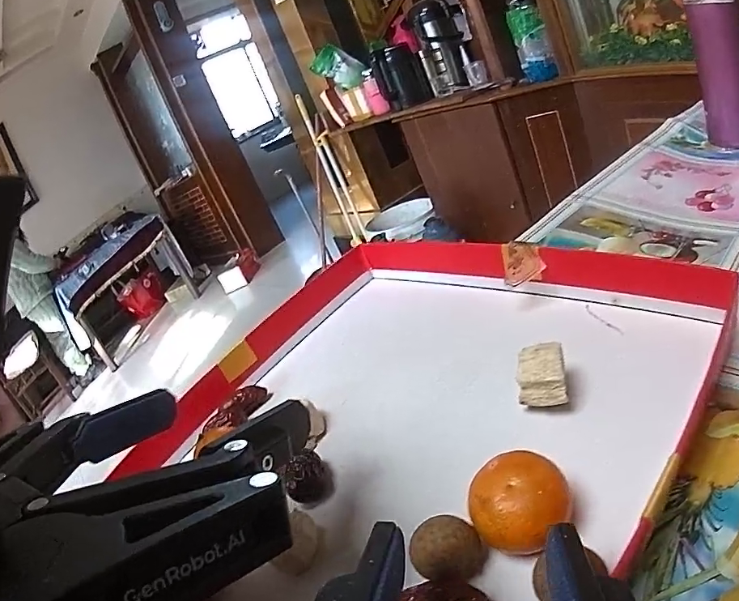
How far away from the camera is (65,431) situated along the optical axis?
0.161 m

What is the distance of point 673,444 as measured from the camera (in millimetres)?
149

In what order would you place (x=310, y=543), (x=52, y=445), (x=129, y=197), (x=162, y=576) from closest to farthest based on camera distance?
(x=162, y=576) → (x=52, y=445) → (x=310, y=543) → (x=129, y=197)

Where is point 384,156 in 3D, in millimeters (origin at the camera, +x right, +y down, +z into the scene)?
(47, -636, 2148)

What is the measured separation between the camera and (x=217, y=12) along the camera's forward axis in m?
4.530

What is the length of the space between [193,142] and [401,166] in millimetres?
1933

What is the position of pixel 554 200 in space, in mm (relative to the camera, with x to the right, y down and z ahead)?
(568, -335, 1492)

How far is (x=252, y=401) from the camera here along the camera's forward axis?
286 mm

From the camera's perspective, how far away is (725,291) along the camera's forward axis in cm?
18.2

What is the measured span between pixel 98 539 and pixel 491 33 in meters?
1.628

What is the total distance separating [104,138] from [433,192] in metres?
3.901

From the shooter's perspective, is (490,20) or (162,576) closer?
(162,576)

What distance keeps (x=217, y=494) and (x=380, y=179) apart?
6.948 feet

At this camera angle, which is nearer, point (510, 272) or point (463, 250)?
point (510, 272)

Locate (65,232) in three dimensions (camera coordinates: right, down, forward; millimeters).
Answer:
(-2773, -748, 3902)

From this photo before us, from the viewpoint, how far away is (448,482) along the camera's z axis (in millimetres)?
179

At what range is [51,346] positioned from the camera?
314.9cm

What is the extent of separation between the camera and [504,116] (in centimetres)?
138.2

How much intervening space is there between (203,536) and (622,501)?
0.425ft

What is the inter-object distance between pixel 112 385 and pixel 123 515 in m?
3.376

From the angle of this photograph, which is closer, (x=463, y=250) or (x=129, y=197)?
(x=463, y=250)

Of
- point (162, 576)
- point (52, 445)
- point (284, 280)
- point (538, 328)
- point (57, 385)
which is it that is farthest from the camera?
point (57, 385)

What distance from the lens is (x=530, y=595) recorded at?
124mm
